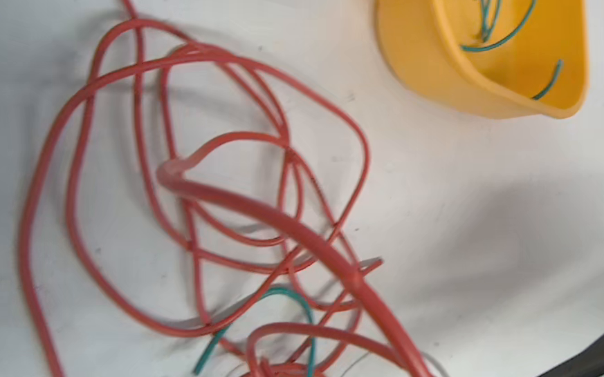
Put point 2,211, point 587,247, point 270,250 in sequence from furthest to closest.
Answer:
point 587,247
point 270,250
point 2,211

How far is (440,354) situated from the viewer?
0.964ft

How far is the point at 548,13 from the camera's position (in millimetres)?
328

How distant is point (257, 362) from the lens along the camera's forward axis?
0.229 meters

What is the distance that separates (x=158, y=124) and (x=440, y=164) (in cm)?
17.8

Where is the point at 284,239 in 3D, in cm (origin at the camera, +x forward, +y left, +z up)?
(24.9, 0.6, -2.5)

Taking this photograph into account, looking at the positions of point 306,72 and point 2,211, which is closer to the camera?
point 2,211

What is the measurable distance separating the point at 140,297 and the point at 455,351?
194 mm

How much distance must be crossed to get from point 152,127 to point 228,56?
0.048 metres

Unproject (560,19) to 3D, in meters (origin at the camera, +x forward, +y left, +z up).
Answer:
(0.319, -0.201, 0.123)

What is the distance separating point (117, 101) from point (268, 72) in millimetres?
71

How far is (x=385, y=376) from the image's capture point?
27.4 centimetres

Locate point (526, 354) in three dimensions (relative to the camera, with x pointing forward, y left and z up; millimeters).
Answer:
(336, -171, -121)

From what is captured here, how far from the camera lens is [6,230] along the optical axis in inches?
7.82

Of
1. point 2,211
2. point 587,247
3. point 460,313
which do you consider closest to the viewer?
point 2,211

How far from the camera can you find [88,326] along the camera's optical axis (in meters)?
0.208

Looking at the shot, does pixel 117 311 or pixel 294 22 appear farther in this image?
pixel 294 22

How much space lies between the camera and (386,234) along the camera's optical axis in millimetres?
282

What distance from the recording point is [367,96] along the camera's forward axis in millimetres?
286

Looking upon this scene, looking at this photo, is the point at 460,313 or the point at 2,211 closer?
the point at 2,211

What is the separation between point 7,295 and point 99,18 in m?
0.104

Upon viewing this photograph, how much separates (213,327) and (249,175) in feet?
0.221

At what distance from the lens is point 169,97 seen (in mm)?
230
